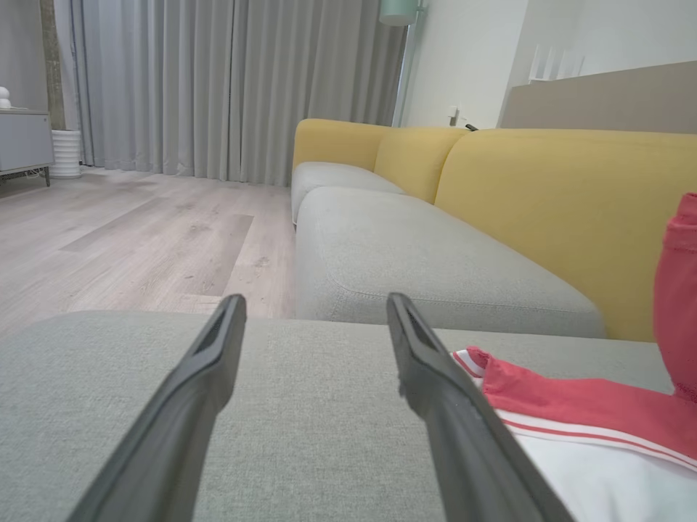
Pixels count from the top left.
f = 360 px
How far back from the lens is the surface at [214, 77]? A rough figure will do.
3.1 meters
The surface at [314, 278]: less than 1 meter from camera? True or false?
true
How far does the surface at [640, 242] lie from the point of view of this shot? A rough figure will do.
0.7 meters
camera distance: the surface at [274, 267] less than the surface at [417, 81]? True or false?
true
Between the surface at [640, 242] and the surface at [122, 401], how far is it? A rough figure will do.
0.9 meters
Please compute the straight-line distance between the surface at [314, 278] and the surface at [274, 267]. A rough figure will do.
0.8 meters
